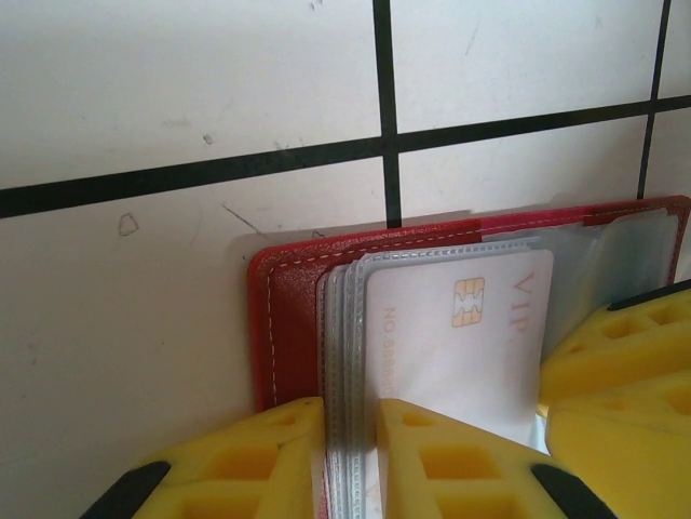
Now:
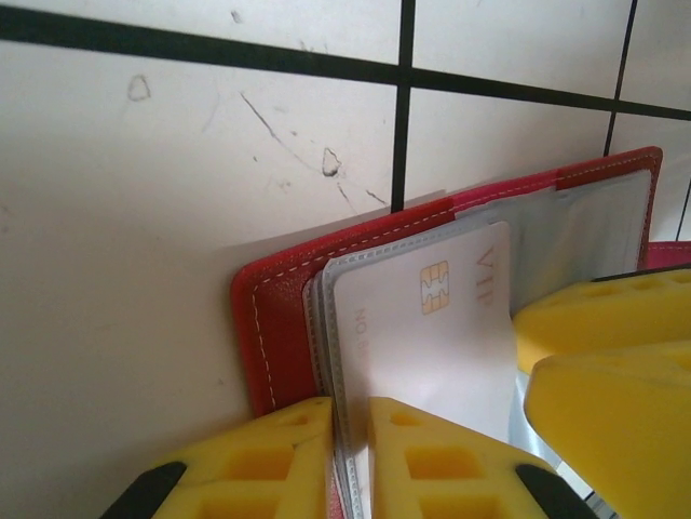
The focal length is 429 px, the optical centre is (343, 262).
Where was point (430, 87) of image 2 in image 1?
[419, 147]
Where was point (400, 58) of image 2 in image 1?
[382, 129]
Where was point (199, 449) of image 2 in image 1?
on the gripper
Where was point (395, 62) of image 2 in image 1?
[378, 134]
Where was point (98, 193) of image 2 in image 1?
[106, 318]
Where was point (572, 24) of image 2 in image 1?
[586, 37]
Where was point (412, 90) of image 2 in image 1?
[400, 155]
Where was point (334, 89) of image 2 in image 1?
[315, 176]
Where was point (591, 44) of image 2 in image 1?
[612, 51]
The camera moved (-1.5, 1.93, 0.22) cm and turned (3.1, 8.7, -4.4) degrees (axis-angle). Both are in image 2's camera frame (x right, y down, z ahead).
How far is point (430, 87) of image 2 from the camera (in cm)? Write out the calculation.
In image 1: (419, 147)
Lens distortion: small
With the camera's turn undone = (419, 147) rotated by (-3.1, -8.7, 4.4) degrees = (360, 177)
Disparity in y = 177 - 87 = 90 px
Pixels from centre = 177 - 262 = -85 px
Depth = (focal length * move down - pixels from centre * move ahead) / disparity = (429 * 1.93 - (-85) * 0.22) / 90 = (827.97 - (-18.7)) / 90 = 846.67 / 90 = 9.4 cm
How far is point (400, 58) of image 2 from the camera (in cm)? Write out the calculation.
In image 1: (382, 129)
Lens distortion: small
With the camera's turn undone = (382, 129) rotated by (-3.1, -8.7, 4.4) degrees = (326, 155)
Disparity in y = 155 - 58 = 97 px
Pixels from centre = 155 - 262 = -107 px
Depth = (focal length * move down - pixels from centre * move ahead) / disparity = (429 * 1.93 - (-107) * 0.22) / 97 = (827.97 - (-23.54)) / 97 = 851.51 / 97 = 8.8 cm
